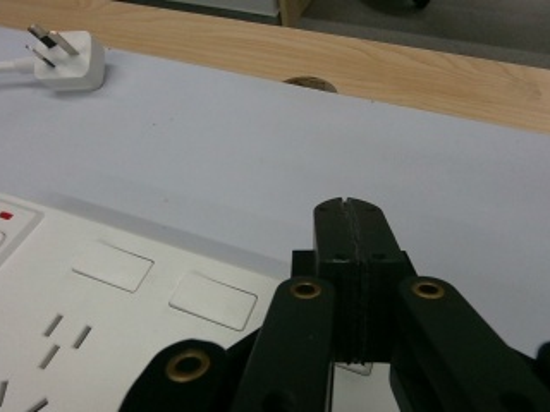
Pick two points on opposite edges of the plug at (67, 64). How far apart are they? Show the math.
True size ≈ 3.7 cm
Opposite edges: (67, 31), (67, 90)
Size in pixels = 90 - 31 = 59 px
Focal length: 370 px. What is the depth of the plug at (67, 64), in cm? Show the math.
Distance from the camera = focal length · true size / size in pixels = 370 · 3.7 / 59 = 23.2 cm
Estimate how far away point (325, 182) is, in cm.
19.4
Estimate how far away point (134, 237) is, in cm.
14.9
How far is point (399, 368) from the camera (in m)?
0.07
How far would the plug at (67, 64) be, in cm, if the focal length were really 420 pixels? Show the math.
Distance from the camera = focal length · true size / size in pixels = 420 · 3.7 / 59 = 26.3 cm
